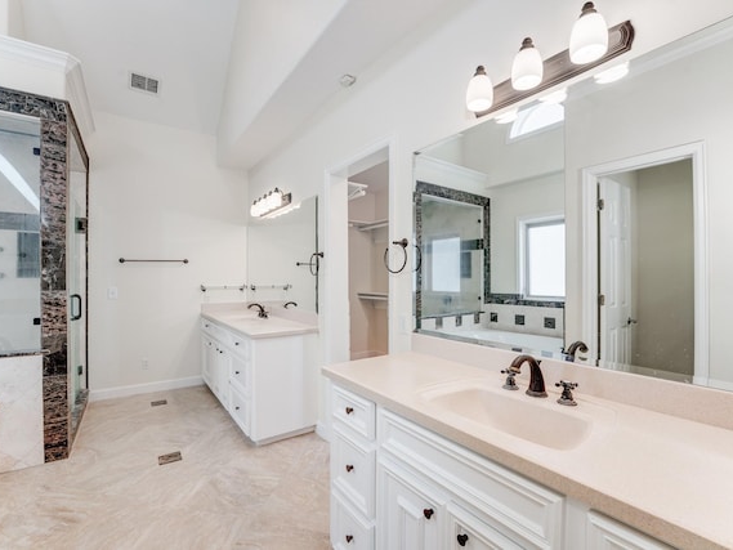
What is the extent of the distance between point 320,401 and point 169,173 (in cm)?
306

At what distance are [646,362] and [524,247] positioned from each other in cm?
59

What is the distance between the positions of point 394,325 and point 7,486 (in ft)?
8.51

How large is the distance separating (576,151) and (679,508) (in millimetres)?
1136

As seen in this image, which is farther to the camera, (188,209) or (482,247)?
(188,209)

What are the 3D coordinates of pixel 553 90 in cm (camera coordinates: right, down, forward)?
(71, -70, 136)

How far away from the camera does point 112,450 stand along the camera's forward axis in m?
2.55

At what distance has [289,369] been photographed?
2.74m

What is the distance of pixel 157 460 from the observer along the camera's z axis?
7.96 ft

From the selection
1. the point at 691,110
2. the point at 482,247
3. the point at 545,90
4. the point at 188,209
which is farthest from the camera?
the point at 188,209

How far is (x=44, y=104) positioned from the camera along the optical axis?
2.32 m

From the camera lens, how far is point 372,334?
17.5 ft

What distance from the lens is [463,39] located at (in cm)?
170

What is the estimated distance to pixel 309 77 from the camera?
7.38 feet

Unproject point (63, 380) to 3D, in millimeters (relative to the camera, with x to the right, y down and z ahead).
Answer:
(-2094, 731, 2344)

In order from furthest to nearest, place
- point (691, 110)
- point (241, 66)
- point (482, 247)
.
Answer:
point (241, 66)
point (482, 247)
point (691, 110)

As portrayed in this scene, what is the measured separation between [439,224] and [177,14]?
330cm

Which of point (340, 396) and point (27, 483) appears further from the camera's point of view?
point (27, 483)

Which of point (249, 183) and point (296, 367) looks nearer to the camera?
point (296, 367)

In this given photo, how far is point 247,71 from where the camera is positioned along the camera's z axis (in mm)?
3023

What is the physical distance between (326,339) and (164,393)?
2295mm

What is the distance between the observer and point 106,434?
278 centimetres

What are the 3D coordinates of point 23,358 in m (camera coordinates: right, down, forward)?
(-2.28, 0.56, 2.25)
